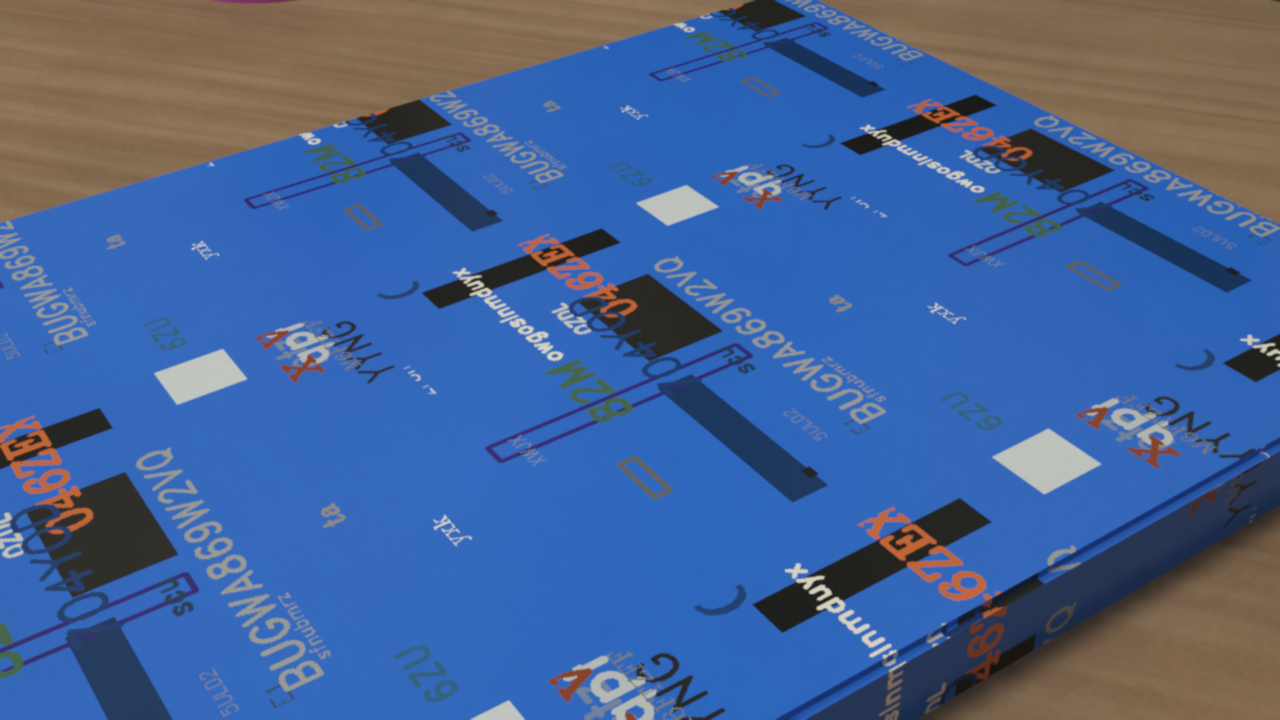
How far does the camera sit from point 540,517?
0.567ft

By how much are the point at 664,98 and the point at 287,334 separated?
85mm

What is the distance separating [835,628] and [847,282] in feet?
0.216

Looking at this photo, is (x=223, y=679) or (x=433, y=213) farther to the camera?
(x=433, y=213)

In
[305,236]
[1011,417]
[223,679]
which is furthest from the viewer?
[305,236]

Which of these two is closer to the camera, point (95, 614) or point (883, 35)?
point (95, 614)

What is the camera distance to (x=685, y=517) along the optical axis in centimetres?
17.2

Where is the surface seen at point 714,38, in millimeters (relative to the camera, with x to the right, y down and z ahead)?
(13, -58, 278)

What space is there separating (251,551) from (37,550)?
0.078 feet

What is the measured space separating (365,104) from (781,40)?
7.6 centimetres

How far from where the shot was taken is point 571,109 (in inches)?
10.08

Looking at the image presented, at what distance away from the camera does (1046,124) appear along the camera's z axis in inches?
9.76

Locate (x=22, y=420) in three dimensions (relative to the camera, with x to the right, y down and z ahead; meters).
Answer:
(-0.075, 0.007, 0.190)

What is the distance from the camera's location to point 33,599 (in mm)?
164

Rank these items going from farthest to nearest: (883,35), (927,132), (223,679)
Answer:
1. (883,35)
2. (927,132)
3. (223,679)

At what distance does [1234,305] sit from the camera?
0.670 feet

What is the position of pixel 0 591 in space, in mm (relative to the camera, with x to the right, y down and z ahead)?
(-68, 25, 165)

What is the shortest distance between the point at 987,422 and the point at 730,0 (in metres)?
0.160

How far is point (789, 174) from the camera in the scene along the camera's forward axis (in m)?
0.236

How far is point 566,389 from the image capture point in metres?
0.192

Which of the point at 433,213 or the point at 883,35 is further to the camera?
the point at 883,35

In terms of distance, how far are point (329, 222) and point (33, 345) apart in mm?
46

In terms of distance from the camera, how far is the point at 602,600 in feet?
0.531
